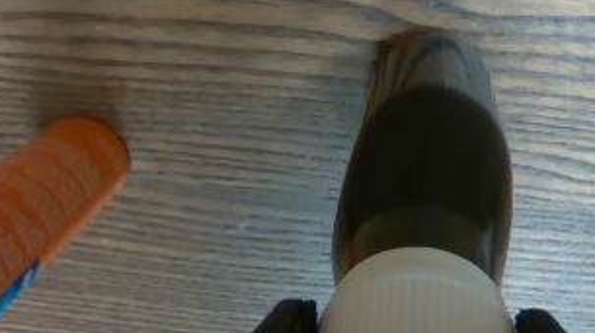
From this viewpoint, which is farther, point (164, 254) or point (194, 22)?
point (164, 254)

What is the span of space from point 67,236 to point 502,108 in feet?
0.391

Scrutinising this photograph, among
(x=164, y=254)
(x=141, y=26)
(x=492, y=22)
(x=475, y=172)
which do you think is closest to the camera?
(x=475, y=172)

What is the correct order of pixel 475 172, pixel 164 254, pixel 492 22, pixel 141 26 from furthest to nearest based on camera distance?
pixel 164 254 → pixel 141 26 → pixel 492 22 → pixel 475 172

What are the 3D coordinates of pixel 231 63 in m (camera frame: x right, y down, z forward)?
(-0.018, -0.029, 0.183)

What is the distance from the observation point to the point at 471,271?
0.086 m

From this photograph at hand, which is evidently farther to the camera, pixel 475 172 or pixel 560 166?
pixel 560 166

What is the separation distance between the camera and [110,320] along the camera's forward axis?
9.19 inches

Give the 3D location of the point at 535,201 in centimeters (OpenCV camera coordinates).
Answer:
(7.2, 1.1, 18.4)

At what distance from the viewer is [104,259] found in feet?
0.730

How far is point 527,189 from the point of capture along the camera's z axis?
18.2cm

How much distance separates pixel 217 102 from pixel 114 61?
0.031 metres

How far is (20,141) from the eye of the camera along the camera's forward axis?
0.208 metres

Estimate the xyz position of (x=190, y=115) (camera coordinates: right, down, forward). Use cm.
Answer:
(-3.0, -1.5, 19.3)

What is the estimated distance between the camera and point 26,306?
237 millimetres

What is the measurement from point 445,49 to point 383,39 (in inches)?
0.71

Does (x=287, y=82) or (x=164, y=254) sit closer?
(x=287, y=82)

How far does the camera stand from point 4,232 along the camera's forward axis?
0.508ft

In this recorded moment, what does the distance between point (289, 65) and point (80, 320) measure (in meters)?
0.120

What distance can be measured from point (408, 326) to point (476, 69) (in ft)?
0.340

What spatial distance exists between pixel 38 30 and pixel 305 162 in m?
0.084

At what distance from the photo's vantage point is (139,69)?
0.623 ft

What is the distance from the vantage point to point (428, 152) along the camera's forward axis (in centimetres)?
11.3
